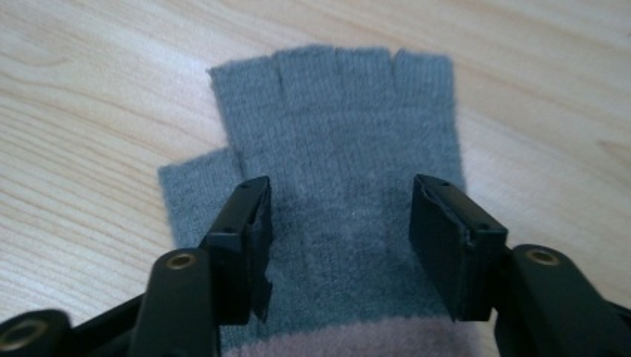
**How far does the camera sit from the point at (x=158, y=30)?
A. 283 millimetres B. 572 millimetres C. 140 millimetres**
C

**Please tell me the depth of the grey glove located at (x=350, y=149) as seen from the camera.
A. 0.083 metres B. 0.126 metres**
B

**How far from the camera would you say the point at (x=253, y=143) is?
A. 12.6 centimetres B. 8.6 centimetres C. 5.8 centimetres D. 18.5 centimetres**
A

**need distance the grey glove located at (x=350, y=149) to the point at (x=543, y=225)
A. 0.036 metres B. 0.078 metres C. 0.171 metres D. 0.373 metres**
B

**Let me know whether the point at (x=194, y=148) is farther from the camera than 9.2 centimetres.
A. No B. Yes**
B

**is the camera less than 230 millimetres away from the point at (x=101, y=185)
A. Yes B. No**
A

